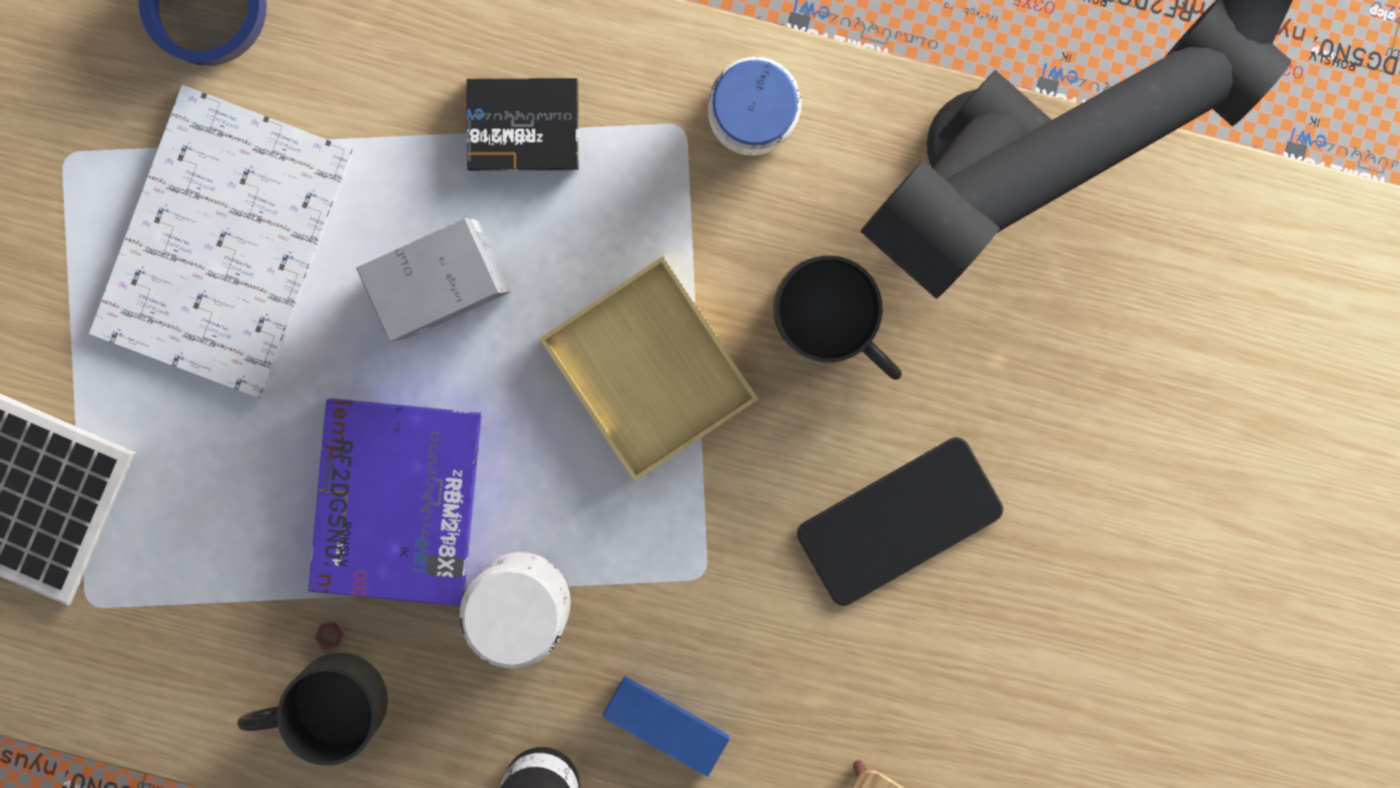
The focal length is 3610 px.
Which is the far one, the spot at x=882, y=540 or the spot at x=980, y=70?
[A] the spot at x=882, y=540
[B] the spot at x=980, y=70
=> [B] the spot at x=980, y=70
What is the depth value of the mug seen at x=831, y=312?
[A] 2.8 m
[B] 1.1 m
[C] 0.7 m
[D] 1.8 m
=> [A] 2.8 m
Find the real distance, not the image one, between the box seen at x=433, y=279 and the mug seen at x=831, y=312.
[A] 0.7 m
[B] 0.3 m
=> [B] 0.3 m
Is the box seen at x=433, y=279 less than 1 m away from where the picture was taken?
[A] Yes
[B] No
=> [B] No
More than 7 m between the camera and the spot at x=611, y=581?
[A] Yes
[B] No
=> [B] No
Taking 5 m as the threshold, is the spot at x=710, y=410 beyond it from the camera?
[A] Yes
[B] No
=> [B] No
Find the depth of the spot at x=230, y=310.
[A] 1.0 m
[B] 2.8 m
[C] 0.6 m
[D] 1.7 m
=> [B] 2.8 m
